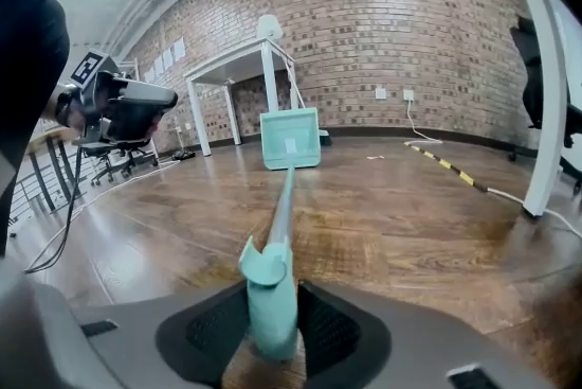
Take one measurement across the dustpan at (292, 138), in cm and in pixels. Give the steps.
Physical span ≈ 23.4 cm
Endpoints: (261, 141), (318, 136)
Span in pixels = √((318 - 261)² + (141 - 136)²) = 57 px
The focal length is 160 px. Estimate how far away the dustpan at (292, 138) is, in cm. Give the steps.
Distance = focal length × physical span / span in pixels = 160 × 23.4 / 57 = 65.7 cm
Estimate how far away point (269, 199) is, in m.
0.39
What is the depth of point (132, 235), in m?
0.30
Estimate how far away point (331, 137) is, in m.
1.38
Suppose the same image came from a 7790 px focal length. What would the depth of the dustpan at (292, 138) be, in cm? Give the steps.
Distance = focal length × physical span / span in pixels = 7790 × 23.4 / 57 = 3198.0 cm
